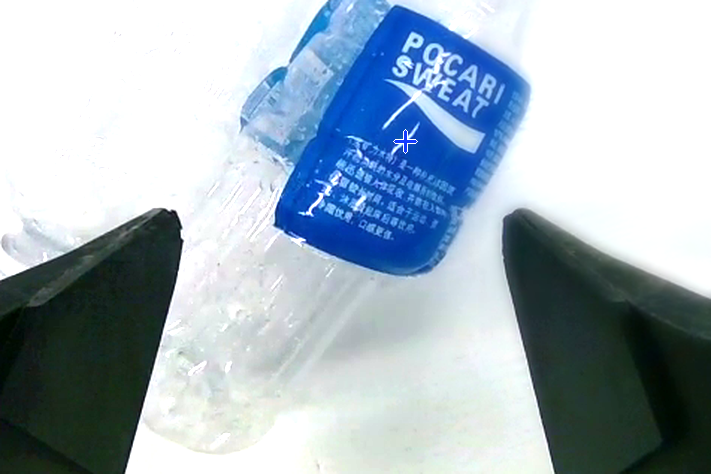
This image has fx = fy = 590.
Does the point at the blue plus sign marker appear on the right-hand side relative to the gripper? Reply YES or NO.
YES
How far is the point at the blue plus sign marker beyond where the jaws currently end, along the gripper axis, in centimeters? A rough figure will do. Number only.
2
